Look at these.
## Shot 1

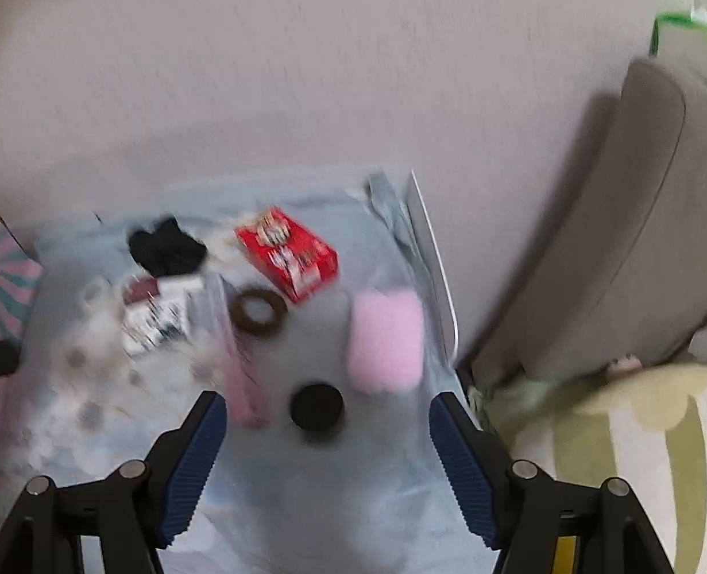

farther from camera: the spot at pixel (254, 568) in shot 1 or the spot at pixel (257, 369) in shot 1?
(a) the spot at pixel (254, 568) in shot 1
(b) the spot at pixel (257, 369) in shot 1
b
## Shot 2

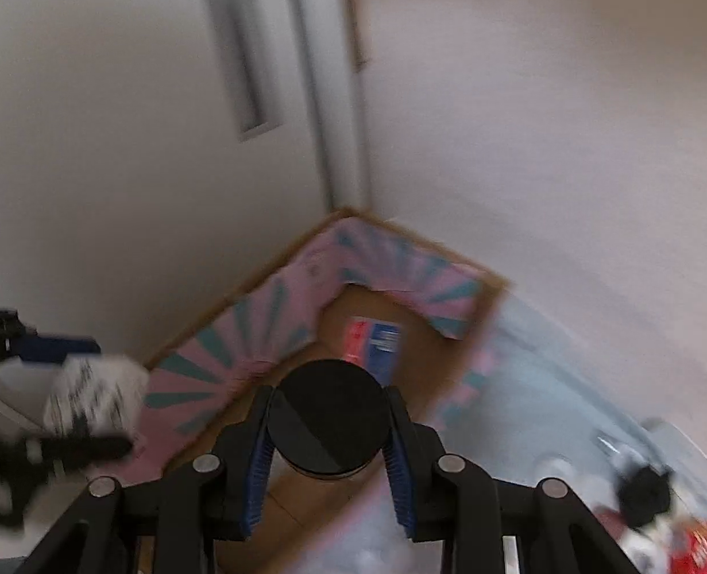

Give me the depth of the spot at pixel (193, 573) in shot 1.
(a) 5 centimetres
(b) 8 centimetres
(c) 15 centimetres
c
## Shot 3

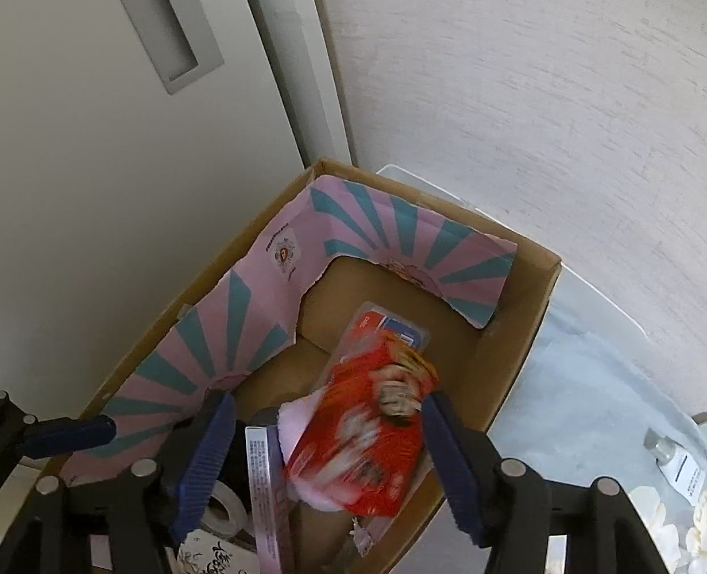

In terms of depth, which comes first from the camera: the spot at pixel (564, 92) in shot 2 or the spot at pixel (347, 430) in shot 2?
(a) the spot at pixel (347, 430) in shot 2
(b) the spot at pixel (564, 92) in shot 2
a
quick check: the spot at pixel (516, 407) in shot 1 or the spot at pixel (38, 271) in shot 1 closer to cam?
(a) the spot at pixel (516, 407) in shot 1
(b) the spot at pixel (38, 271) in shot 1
b
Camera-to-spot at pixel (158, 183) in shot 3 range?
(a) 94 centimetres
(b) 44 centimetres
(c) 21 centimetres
c
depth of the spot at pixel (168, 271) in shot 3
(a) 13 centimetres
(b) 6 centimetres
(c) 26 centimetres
c
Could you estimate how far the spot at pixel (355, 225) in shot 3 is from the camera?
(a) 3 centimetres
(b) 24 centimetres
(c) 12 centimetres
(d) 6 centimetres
b
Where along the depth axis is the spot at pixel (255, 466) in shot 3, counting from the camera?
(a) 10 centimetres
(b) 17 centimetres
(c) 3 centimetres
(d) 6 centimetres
b
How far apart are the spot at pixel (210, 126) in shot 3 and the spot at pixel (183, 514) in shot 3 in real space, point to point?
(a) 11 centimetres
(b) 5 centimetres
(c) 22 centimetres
c
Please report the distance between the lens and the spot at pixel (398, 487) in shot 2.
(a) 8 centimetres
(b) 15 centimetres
a
